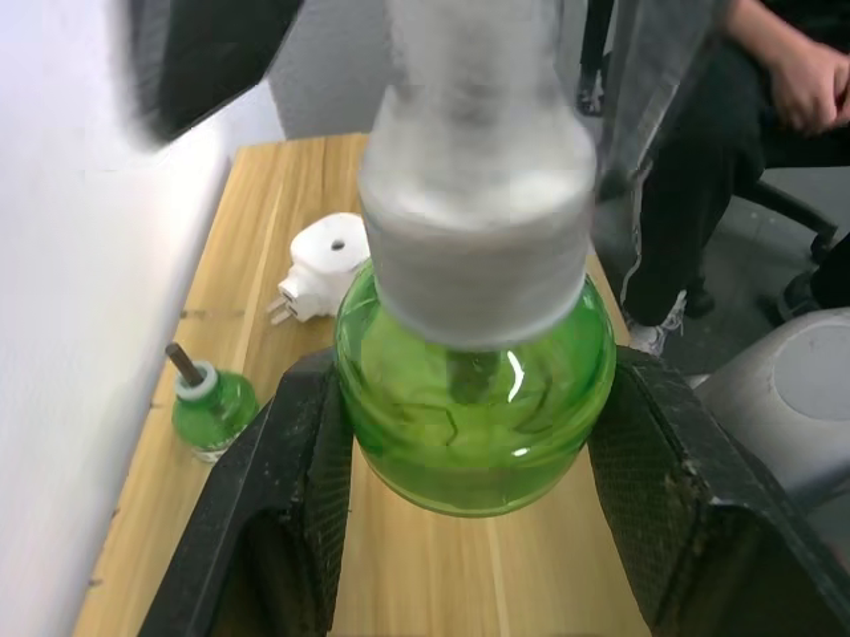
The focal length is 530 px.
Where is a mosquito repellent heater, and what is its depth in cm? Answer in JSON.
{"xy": [324, 264], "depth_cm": 31.5}
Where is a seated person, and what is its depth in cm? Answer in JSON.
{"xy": [785, 80], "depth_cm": 71.5}
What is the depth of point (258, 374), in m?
0.31
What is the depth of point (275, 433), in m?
0.07
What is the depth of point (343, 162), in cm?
46.0
